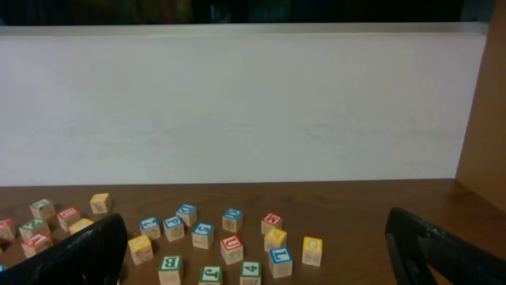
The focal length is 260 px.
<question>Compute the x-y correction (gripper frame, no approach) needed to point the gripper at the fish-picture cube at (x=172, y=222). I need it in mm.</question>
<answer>145 mm left, 261 mm down</answer>
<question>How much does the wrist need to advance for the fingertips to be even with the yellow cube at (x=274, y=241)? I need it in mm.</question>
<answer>roughly 250 mm</answer>
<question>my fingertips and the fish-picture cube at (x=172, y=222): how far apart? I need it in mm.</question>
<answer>roughly 419 mm</answer>
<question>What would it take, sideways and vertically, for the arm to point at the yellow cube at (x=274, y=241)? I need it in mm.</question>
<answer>39 mm right, 261 mm down</answer>
